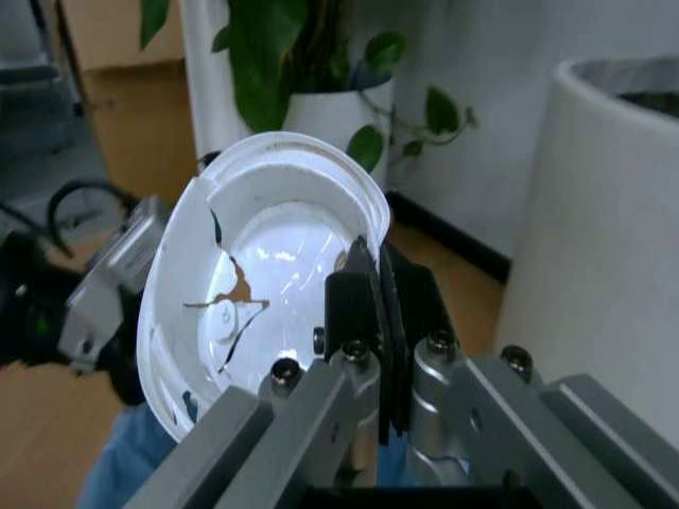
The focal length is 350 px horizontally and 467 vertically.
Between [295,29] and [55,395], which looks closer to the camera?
[295,29]

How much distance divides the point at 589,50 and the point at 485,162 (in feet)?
0.98

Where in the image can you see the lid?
(266, 287)

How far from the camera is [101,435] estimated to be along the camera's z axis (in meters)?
0.68

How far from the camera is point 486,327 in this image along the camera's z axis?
0.86m

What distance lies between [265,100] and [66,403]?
651mm

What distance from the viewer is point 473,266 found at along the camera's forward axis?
3.411ft

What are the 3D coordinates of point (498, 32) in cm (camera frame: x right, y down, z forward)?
(39.9, -41.9, 84.4)

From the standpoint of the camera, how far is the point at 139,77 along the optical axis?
1.07 metres

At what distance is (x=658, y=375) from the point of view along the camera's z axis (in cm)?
27.9

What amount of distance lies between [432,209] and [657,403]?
88.1 centimetres

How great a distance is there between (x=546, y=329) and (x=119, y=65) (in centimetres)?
120.6

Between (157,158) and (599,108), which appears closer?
(599,108)

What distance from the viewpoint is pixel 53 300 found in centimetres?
27.6

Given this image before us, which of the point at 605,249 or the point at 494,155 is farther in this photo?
the point at 494,155

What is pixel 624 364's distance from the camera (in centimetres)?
29.6

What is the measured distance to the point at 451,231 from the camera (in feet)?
3.57

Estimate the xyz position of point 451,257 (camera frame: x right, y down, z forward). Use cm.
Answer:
(35.9, 0.0, 107.9)
